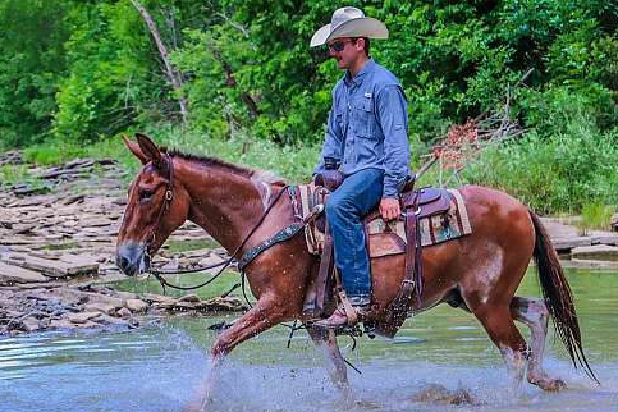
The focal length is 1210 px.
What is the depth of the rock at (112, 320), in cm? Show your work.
Opposite edges: (99, 316), (124, 324)
Real span ~ 27.8 cm
Span in the image = sqrt((124 - 99)**2 + (324 - 316)**2) = 26 px
Distance = focal length * real span / span in the image = 1210 * 27.8 / 26 = 1293.8 cm
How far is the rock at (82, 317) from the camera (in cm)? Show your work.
Opposite edges: (67, 317), (101, 315)
Real span ~ 37.3 cm
Span in the image = sqrt((101 - 67)**2 + (317 - 315)**2) = 34 px
Distance = focal length * real span / span in the image = 1210 * 37.3 / 34 = 1327.4 cm
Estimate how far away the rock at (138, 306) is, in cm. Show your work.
Opposite edges: (124, 305), (148, 305)
Real span ~ 26.9 cm
Span in the image = 148 - 124 = 24 px
Distance = focal length * real span / span in the image = 1210 * 26.9 / 24 = 1356.2 cm
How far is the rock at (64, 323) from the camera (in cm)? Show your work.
Opposite edges: (49, 324), (76, 324)
Real span ~ 28.4 cm
Span in the image = 76 - 49 = 27 px
Distance = focal length * real span / span in the image = 1210 * 28.4 / 27 = 1272.7 cm
